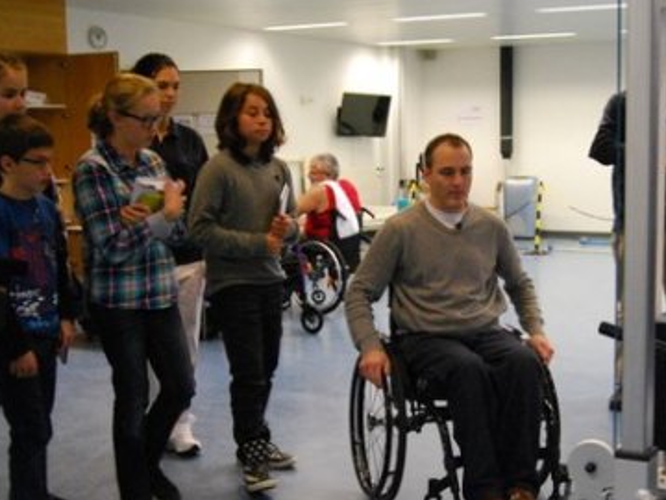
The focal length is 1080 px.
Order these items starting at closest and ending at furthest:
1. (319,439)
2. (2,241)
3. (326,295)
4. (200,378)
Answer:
(2,241) → (319,439) → (200,378) → (326,295)

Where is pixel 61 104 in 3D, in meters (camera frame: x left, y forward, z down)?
(2.16, 9.13, -1.15)

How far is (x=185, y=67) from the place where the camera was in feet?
39.4

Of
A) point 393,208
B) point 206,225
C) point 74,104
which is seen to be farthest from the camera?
point 393,208

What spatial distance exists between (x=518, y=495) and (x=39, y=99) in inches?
249

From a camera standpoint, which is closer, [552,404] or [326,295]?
[552,404]

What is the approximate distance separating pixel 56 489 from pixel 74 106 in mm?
5804

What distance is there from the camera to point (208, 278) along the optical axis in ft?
11.7

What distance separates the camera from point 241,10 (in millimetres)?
10820

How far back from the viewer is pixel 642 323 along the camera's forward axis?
4.10 ft

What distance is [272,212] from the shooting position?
11.5ft

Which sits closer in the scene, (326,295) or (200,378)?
(200,378)

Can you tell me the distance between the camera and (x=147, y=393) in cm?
322

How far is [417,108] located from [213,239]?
1264 cm

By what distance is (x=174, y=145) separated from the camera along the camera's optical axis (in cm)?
394

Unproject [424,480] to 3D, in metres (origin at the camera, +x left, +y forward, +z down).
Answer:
(-0.31, 3.64, 0.78)

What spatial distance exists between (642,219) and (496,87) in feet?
46.4

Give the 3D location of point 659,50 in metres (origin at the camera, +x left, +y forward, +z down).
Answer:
(-0.38, 1.23, -0.23)

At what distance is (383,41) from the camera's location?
14.2 meters

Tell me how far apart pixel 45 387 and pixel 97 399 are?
2051mm

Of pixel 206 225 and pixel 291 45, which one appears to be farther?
pixel 291 45

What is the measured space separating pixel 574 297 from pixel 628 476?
23.1 ft

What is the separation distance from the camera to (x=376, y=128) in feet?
47.2
